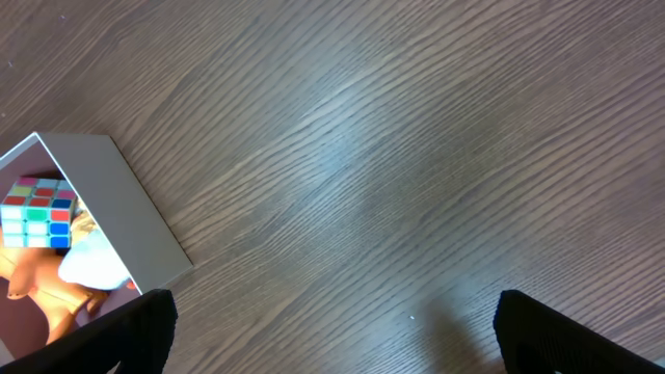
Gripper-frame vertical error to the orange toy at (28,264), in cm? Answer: 15.8 centimeters down
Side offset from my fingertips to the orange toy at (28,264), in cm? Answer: 32.9 centimeters left
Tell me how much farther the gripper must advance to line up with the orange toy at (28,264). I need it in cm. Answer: About 22.1 centimeters
